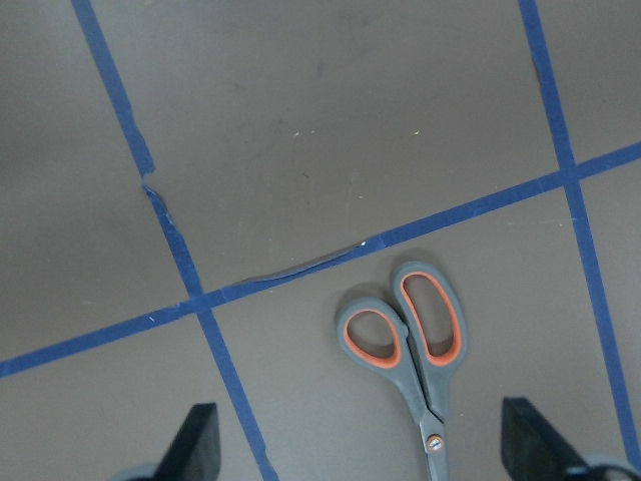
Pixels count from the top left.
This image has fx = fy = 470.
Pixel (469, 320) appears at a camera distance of 29.7 centimetres.
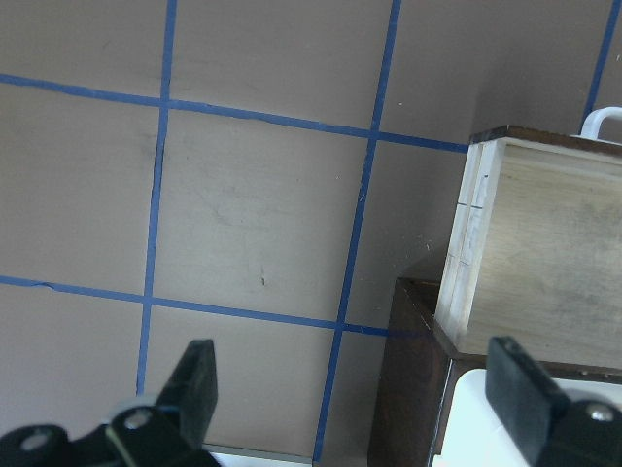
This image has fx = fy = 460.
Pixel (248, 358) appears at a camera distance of 57.3 centimetres.
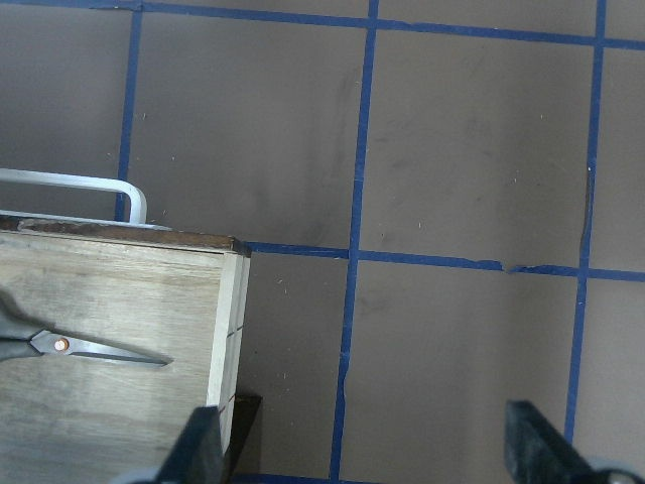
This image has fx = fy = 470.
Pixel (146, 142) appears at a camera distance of 48.1 centimetres.
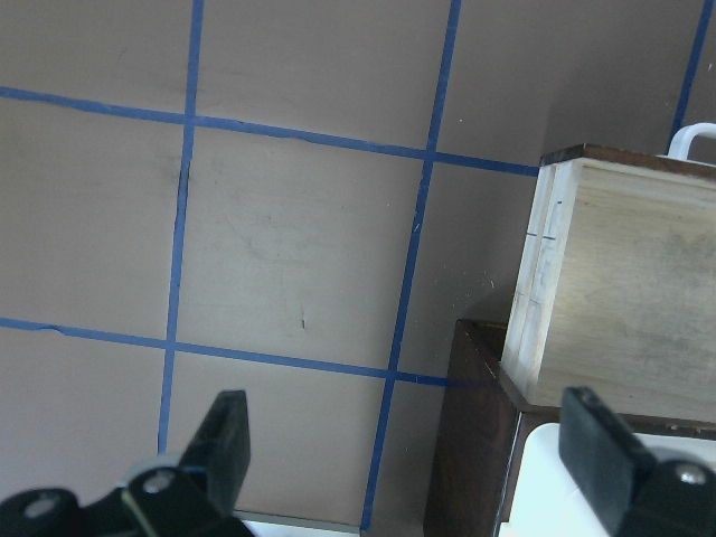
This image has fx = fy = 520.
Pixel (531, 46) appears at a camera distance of 50.3 centimetres.
